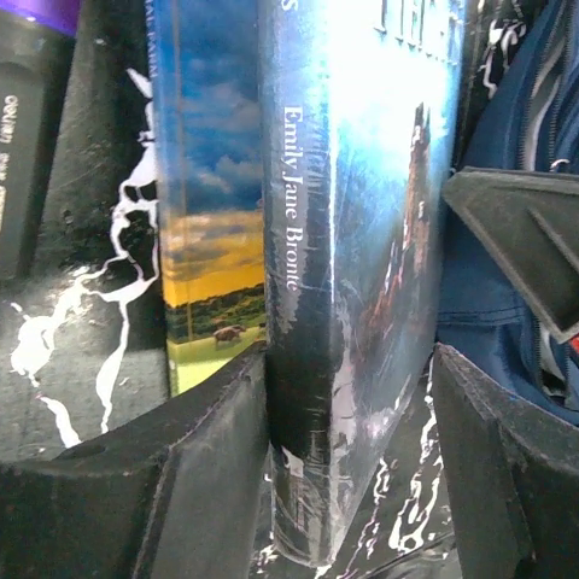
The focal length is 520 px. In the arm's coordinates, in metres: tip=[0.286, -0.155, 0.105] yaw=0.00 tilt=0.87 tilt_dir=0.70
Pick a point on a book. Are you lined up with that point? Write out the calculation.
Book: at (361, 59)
Where the gripper would land if lowered straight down: (352, 356)
Gap right in the image ~ -0.008 m
Gap up in the image ~ 0.077 m
Image right, in the arm's axes = (cos(yaw), sin(yaw)) = (cos(0.00), sin(0.00)) = (1.000, 0.000)
Image up, in the arm's axes = (-sin(yaw), cos(yaw)) = (0.000, 1.000)
Move = gap right * image right + gap up * image up = -0.008 * (1.000, 0.000) + 0.077 * (0.000, 1.000) = (-0.008, 0.077) m
New position = tip + move = (0.286, -0.155) + (-0.008, 0.077) = (0.278, -0.078) m
Length of the move = sqrt((-0.008)**2 + 0.077**2) = 0.077 m
Lined up (within 0.02 m)? 0.077 >= 0.02, so no
